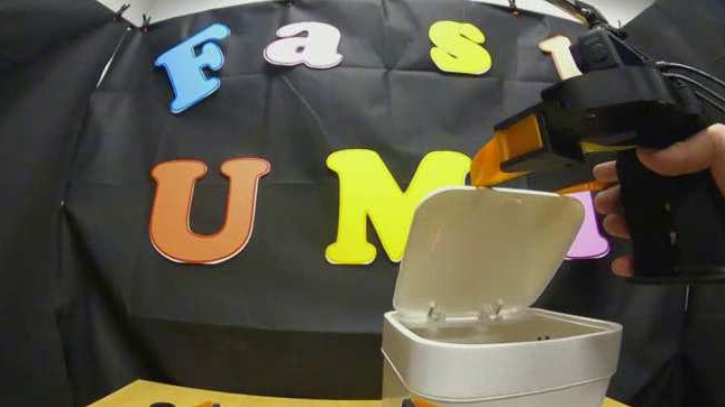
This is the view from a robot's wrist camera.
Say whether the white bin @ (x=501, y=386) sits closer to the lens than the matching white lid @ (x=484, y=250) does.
Yes

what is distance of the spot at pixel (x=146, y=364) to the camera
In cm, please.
I'd estimate 63.9 centimeters.

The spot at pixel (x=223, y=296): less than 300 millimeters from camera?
No

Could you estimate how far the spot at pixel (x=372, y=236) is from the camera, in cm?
77.7 centimeters from the camera.

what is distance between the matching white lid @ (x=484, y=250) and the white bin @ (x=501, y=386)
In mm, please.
The distance is about 182 millimeters.

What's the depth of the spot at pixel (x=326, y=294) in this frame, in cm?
I'd estimate 71.7 centimeters.

